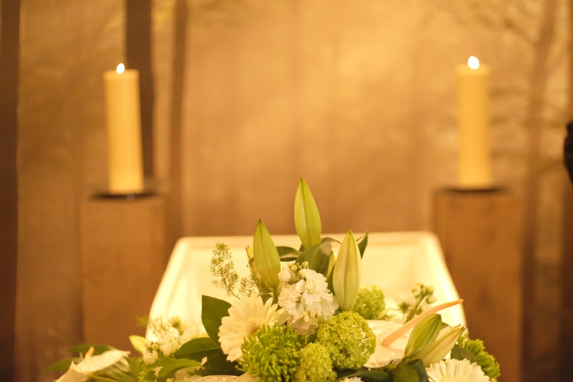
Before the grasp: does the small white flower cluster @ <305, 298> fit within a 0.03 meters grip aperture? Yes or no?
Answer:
No
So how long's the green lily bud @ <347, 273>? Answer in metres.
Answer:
around 0.11 meters
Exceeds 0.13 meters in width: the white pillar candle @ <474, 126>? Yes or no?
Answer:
No
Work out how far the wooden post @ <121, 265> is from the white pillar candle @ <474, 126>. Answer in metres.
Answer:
My estimate is 1.04 meters.
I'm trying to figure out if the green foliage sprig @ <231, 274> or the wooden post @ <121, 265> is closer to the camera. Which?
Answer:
It looks like the green foliage sprig is nearer.
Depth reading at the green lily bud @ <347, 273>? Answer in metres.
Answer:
Roughly 1.24 meters.
